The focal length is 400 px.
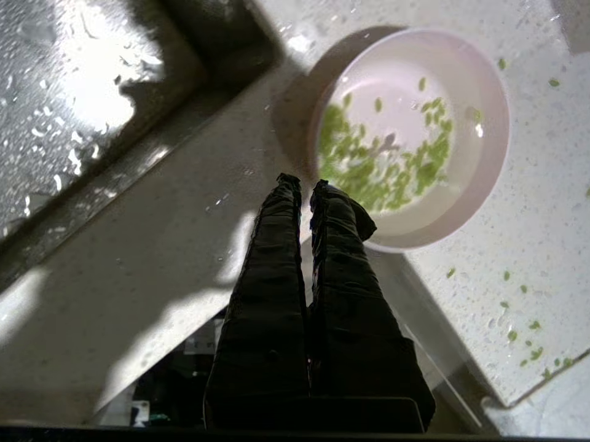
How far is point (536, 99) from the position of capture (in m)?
0.33

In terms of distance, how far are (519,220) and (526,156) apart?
0.178 feet

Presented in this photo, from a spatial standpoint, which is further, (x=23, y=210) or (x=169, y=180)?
(x=23, y=210)

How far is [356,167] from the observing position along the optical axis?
0.28m

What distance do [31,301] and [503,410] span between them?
43.8cm

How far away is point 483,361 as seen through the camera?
38.6 cm

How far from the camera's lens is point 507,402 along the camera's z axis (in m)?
0.40

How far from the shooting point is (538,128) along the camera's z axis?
0.34 metres

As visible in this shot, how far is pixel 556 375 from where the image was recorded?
16.75 inches

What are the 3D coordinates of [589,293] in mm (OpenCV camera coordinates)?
(289, 71, 413)

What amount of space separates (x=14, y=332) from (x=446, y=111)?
1.046ft

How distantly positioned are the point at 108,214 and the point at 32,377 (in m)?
0.12

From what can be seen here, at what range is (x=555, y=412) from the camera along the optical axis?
436 millimetres

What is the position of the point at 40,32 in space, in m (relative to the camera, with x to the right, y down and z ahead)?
(-0.242, -0.180, 0.363)

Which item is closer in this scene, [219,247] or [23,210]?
[219,247]

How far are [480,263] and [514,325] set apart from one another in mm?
83

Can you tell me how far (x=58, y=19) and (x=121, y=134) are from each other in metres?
0.12

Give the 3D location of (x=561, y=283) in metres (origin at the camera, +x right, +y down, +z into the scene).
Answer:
(0.252, 0.059, 0.396)

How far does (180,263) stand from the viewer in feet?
0.85

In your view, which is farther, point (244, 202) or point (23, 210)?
point (23, 210)

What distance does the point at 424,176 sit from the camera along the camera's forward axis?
0.30 m
